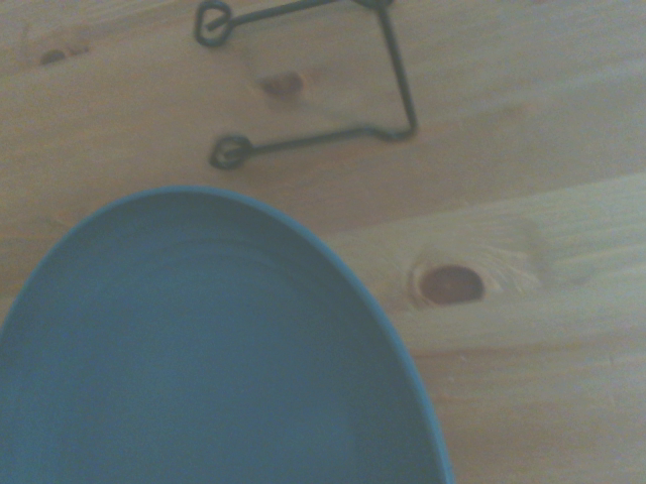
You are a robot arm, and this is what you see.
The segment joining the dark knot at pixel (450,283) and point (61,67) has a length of 0.275 m.
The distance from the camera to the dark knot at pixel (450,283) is 0.303 m.
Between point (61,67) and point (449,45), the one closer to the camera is point (449,45).
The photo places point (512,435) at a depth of 0.286 m.
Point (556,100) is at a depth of 0.304 m.
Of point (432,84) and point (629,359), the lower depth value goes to point (629,359).
